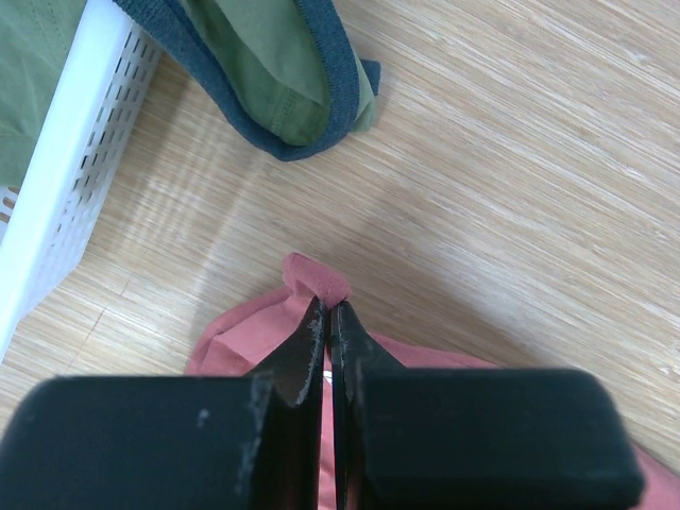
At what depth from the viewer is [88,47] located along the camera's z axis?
0.123 meters

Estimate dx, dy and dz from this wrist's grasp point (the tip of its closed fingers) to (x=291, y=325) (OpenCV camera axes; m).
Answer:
(-0.025, 0.021, 0.092)

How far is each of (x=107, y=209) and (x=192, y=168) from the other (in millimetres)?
57

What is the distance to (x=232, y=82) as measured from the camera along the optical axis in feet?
0.637

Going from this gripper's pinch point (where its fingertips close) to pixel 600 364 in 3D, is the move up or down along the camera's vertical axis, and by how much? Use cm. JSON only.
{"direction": "down", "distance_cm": 4.8}

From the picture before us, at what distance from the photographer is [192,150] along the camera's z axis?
9.19 inches

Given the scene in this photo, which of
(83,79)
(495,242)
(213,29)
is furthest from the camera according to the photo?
(495,242)

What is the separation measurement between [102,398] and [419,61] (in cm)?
23.0

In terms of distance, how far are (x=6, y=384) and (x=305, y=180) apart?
0.759ft

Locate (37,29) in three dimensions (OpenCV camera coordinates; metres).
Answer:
(-0.124, -0.093, 0.169)

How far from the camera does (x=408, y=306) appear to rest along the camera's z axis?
24.8 cm

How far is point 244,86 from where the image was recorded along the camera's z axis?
0.686 feet

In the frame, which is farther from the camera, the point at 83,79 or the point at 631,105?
the point at 631,105

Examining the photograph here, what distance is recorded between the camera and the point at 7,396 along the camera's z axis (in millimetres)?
265

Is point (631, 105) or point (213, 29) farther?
point (631, 105)

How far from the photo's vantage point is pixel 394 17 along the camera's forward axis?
0.715 feet

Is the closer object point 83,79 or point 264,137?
point 83,79

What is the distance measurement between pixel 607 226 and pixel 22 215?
275 mm

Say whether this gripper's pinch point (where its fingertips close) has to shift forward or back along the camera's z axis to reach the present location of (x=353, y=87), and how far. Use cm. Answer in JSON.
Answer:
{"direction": "forward", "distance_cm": 4.0}

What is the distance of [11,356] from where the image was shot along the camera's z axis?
0.851 feet

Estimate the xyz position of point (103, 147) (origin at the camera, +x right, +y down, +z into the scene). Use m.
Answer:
(-0.110, -0.051, 0.191)

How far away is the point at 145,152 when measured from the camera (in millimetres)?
234

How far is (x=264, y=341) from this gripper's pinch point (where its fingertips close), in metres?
0.108

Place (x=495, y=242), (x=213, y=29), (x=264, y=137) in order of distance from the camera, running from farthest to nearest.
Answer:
(x=495, y=242), (x=264, y=137), (x=213, y=29)

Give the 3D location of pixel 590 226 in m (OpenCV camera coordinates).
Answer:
(0.143, -0.017, 0.237)

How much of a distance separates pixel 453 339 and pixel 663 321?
12.6 centimetres

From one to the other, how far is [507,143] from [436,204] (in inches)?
1.99
